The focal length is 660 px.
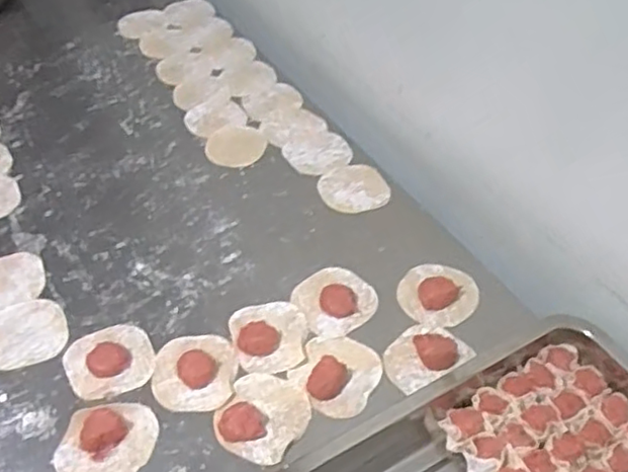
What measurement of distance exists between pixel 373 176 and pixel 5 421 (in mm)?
480

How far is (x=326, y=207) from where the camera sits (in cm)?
77.8

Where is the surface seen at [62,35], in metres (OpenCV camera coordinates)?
(-0.394, -0.312, 1.040)

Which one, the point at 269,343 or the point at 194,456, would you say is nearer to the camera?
the point at 194,456

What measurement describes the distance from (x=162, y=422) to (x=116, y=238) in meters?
0.24

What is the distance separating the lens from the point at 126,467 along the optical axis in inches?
22.23

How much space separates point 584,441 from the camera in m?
0.55

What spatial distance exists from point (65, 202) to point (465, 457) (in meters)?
0.54

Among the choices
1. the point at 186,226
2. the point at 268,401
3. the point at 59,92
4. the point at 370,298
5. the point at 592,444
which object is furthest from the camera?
the point at 59,92

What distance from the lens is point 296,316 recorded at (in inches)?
26.38

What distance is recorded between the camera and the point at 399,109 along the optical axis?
0.83 m

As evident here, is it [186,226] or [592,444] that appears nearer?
[592,444]

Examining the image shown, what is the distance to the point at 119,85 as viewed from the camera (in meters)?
0.95

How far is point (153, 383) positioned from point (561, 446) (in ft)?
1.19

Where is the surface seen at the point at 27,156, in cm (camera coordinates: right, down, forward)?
(-37.2, -10.3, 86.1)

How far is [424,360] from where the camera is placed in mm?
628

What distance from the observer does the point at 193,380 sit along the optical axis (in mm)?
617

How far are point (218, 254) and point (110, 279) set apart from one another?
0.389 ft

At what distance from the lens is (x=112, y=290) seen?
700mm

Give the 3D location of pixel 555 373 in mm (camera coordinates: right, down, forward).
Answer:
(213, 121, 587)

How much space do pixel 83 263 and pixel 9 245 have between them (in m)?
0.10

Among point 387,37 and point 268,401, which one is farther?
point 387,37

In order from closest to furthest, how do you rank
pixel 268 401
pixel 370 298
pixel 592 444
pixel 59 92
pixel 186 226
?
1. pixel 592 444
2. pixel 268 401
3. pixel 370 298
4. pixel 186 226
5. pixel 59 92
